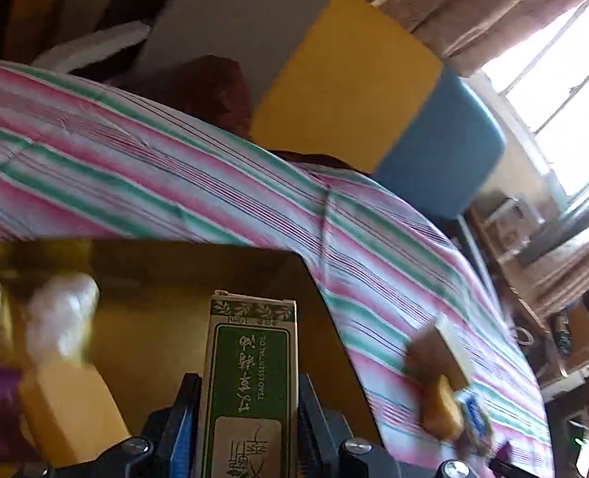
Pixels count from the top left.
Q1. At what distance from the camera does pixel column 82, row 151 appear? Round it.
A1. 28 cm

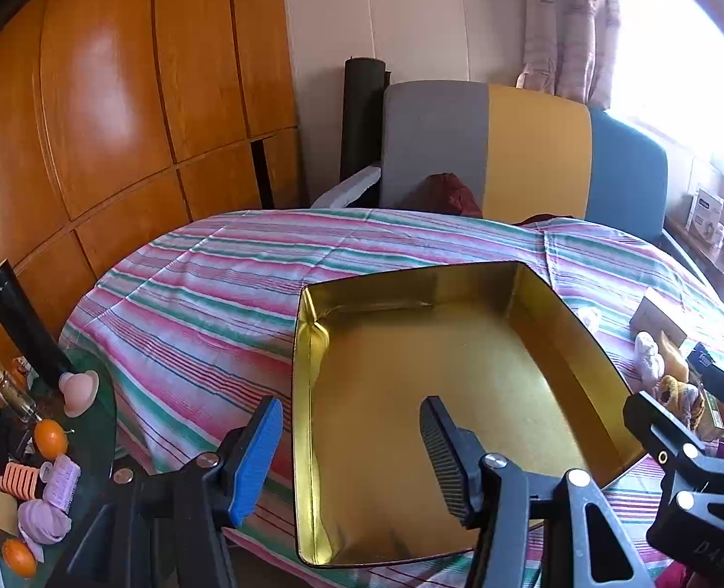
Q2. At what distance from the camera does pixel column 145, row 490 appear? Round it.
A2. 6 cm

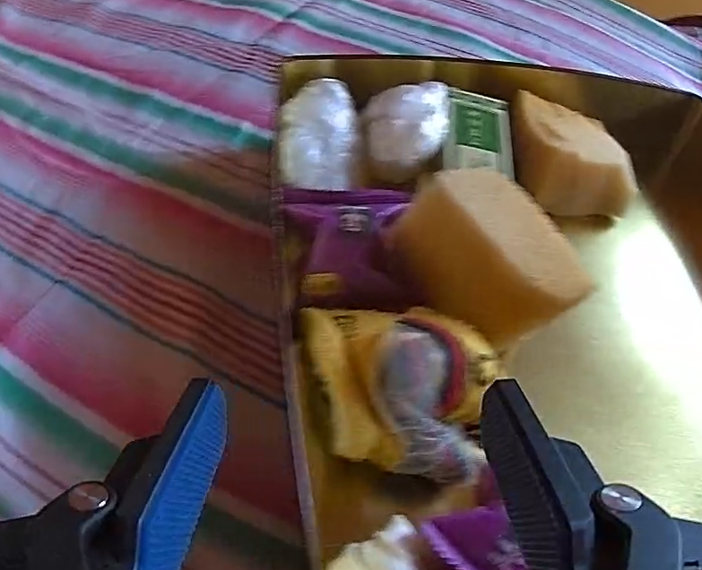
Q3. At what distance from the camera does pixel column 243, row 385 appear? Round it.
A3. 20 cm

